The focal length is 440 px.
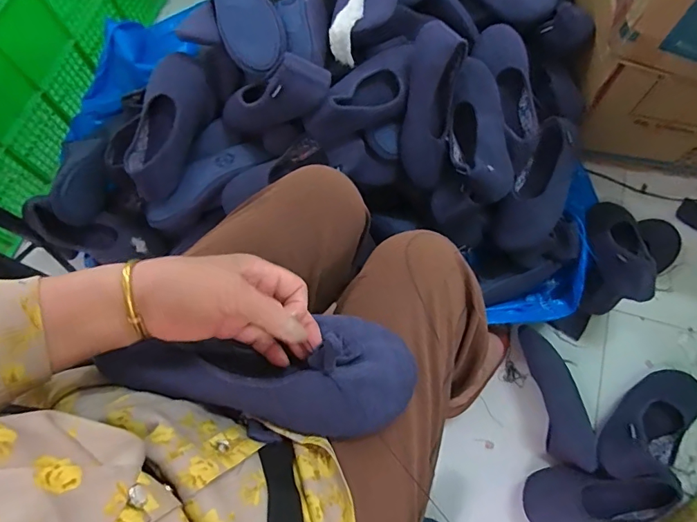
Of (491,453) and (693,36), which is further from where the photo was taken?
(491,453)

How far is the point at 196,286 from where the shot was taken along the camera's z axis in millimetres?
293

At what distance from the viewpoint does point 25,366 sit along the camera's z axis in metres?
0.282

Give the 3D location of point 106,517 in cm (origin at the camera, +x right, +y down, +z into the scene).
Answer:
(-10.7, 11.3, 19.4)

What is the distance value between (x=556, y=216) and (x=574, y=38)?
1.162 feet

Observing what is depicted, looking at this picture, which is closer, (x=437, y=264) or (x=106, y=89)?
(x=437, y=264)

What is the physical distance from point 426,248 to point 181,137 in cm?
54.6

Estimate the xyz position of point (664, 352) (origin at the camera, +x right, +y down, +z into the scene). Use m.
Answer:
(0.598, 0.174, 0.835)

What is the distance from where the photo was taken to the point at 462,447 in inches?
31.45

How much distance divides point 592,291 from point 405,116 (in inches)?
19.12

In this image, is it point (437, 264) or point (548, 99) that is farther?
point (548, 99)

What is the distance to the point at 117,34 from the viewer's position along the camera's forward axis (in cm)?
103.2

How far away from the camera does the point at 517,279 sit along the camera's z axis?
32.42 inches

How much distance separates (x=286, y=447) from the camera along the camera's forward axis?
0.353m

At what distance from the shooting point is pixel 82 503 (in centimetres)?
19.1

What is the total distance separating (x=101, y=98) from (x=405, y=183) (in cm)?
73.9

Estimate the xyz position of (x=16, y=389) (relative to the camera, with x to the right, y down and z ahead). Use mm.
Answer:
(-217, 84, 288)

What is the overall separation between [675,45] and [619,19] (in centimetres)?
9.6

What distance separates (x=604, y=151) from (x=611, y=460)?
613 millimetres

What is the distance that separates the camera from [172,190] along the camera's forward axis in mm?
773

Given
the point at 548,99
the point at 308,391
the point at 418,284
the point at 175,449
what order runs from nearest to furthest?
the point at 175,449
the point at 308,391
the point at 418,284
the point at 548,99

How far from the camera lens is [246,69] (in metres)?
0.754

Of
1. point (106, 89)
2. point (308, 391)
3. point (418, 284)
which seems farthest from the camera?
point (106, 89)
